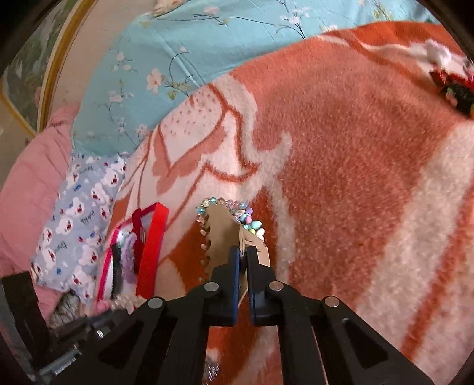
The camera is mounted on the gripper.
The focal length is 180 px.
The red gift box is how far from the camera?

Estimated at 319 mm.

